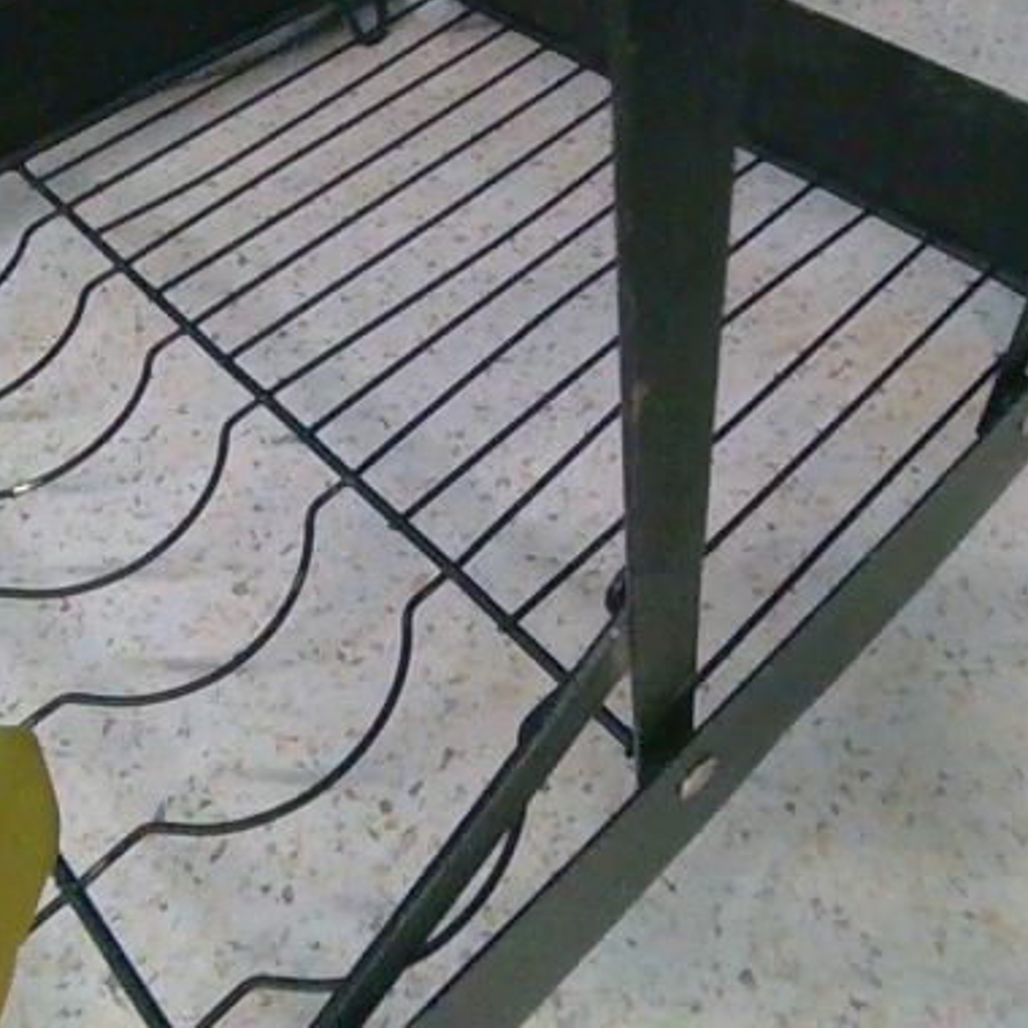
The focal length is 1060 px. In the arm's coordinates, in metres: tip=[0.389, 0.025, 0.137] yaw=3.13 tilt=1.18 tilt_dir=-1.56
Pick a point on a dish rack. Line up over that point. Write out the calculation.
Dish rack: pixel (301, 155)
Spot straight below the gripper: below the picture
Error right in the picture ≈ -0.096 m
Error up in the picture ≈ 0.256 m
Picture right, in the arm's axes = (cos(yaw), sin(yaw)) = (cos(3.13), sin(3.13)) = (-1.000, 0.012)
Picture up, in the arm's axes = (-sin(yaw), cos(yaw)) = (-0.012, -1.000)
Move = error right · picture right + error up · picture up = -0.096 · (-1.000, 0.012) + 0.256 · (-0.012, -1.000) = (0.093, -0.257) m
New position = tip + move = (0.389, 0.025) + (0.093, -0.257) = (0.482, -0.232) m
Distance to move = √(0.093² + (-0.257)²) = 0.273 m
Lined up before moving (within 0.02 m)? 0.273 ≥ 0.02, so no
